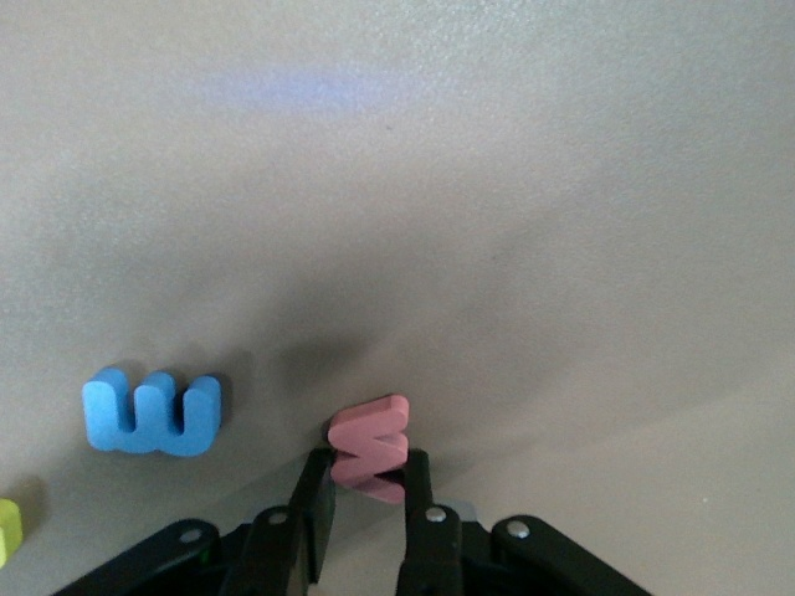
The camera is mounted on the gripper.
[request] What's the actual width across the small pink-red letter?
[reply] 2.3 cm
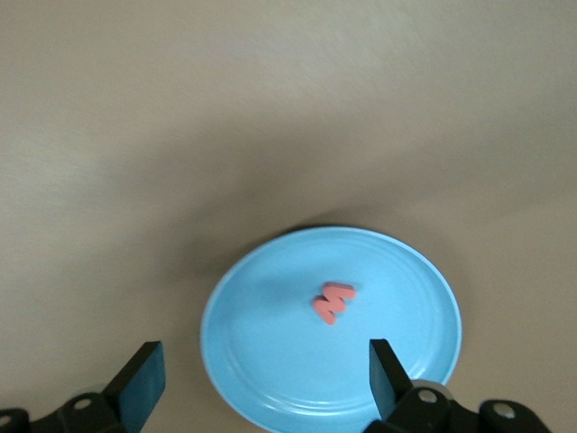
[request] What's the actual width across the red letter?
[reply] 3.2 cm
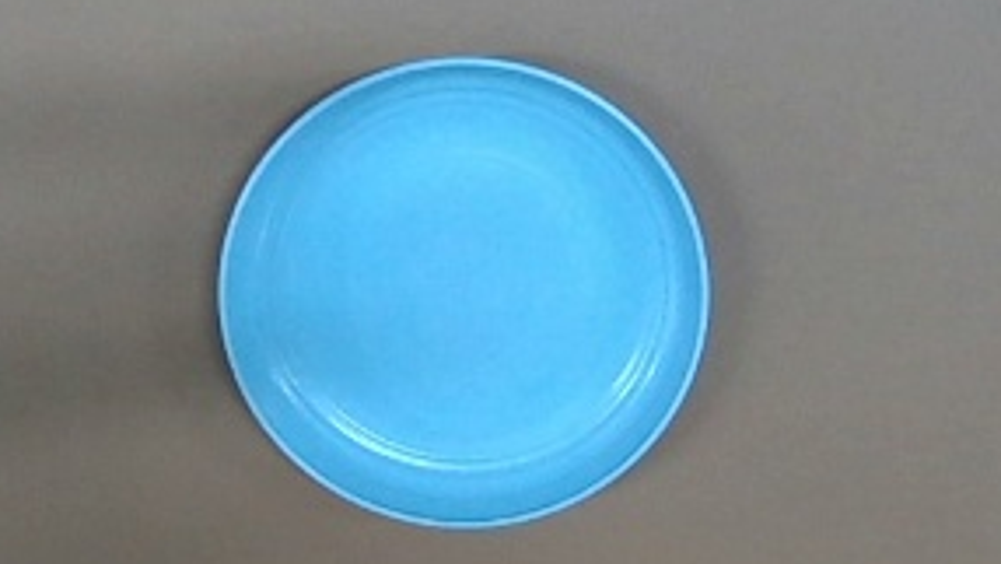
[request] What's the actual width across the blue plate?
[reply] 20.0 cm
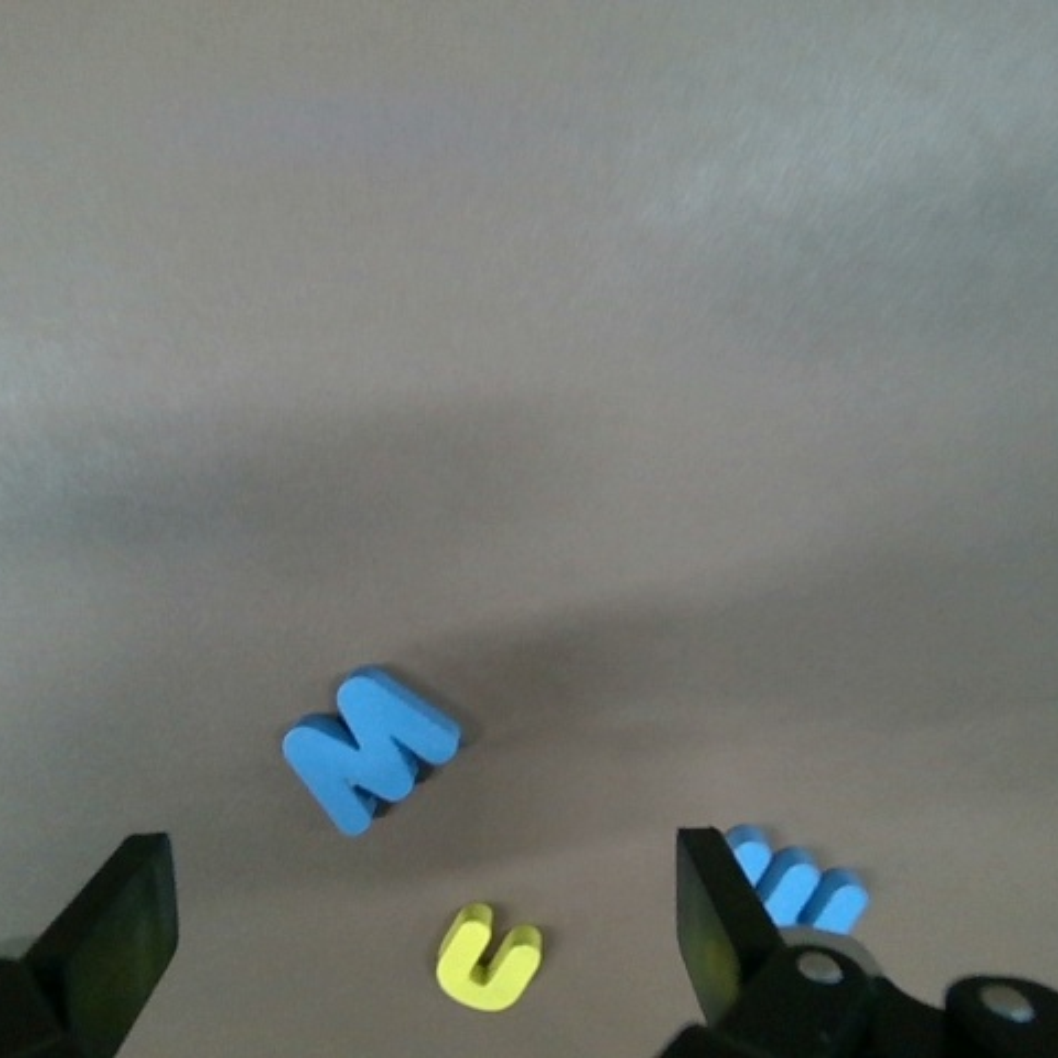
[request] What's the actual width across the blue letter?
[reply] 3.7 cm
